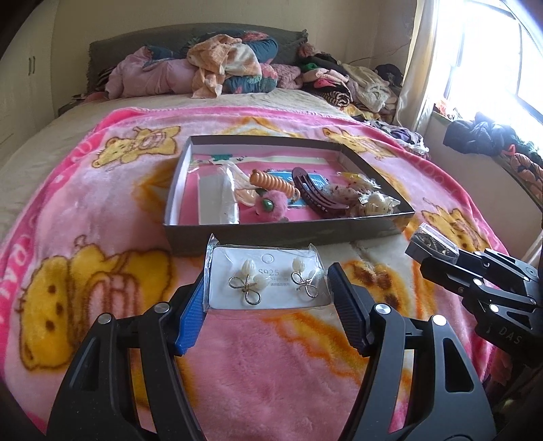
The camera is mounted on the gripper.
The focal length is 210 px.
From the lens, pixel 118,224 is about 20 centimetres away.
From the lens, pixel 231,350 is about 13 centimetres away.
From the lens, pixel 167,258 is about 18 centimetres away.
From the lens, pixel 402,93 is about 135 centimetres away.
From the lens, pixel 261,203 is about 22 centimetres away.
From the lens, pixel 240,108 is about 61 centimetres away.
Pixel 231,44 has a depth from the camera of 87 centimetres.
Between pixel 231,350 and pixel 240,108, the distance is 66 centimetres.
